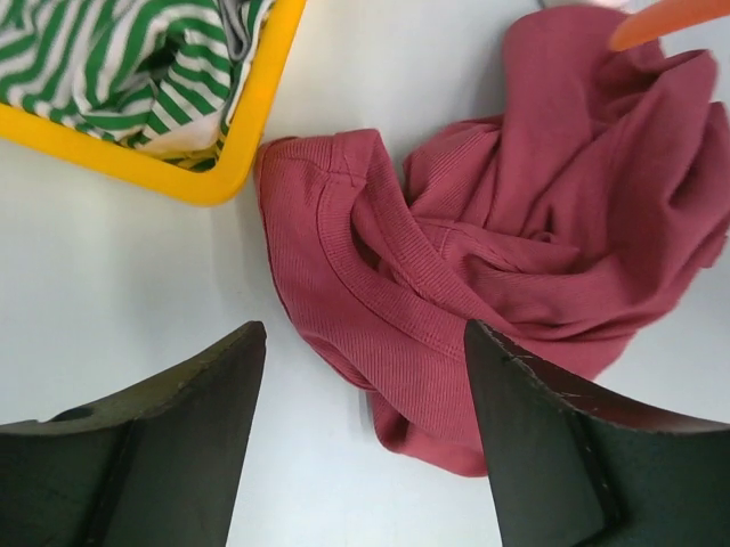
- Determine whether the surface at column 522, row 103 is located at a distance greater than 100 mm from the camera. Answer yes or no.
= yes
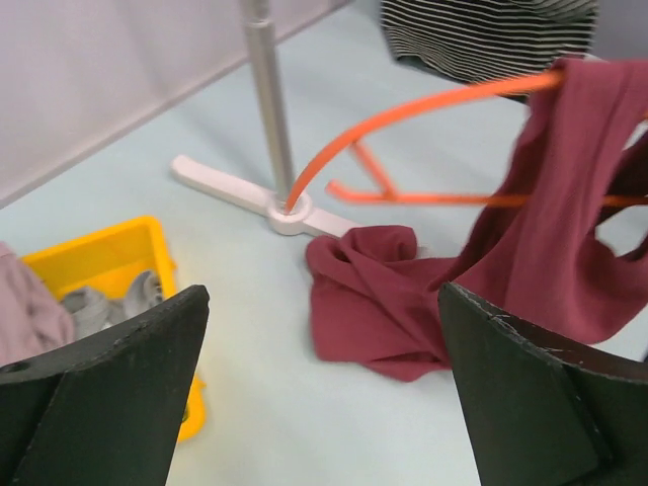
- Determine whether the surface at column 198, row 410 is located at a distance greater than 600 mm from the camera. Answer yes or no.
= no
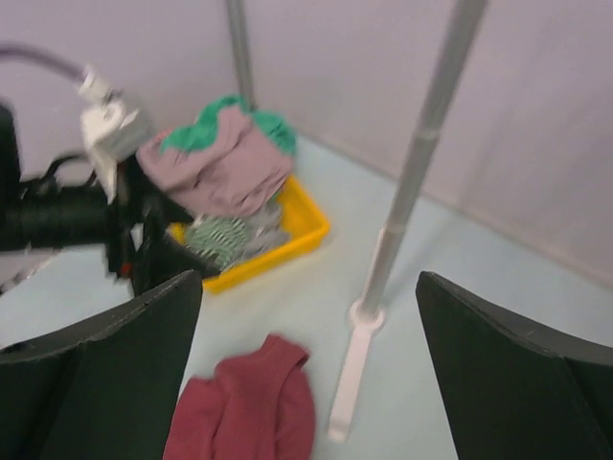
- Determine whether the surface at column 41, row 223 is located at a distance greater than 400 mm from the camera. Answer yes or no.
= no
